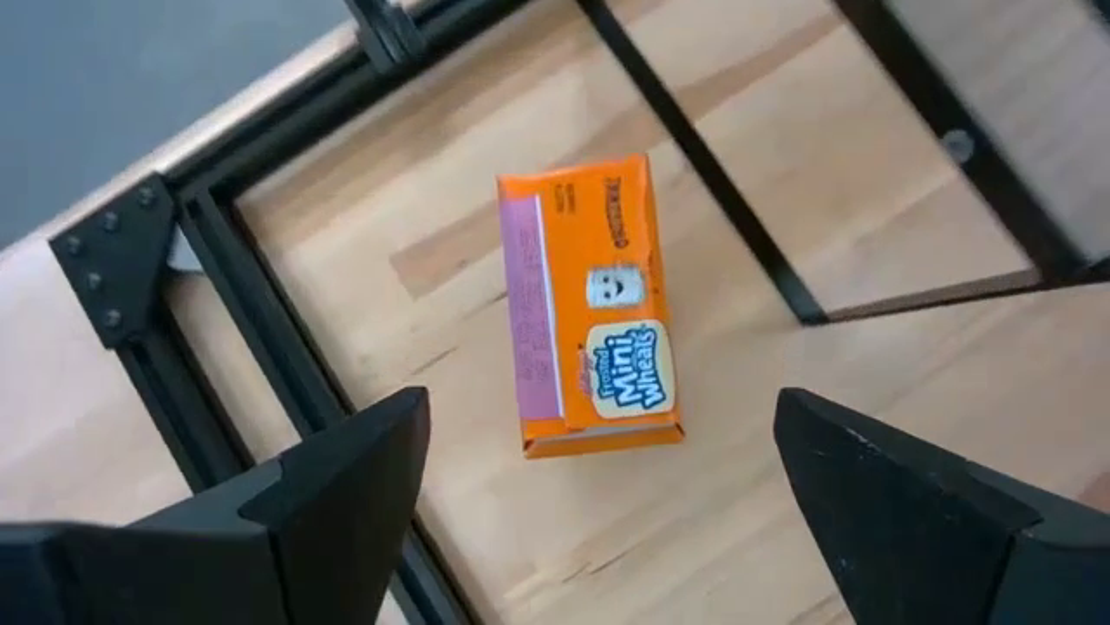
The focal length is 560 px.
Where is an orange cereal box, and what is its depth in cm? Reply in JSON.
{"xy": [580, 231], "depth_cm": 14.0}
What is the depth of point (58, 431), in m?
0.273
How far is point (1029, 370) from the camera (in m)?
0.246
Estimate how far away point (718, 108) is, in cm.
26.5
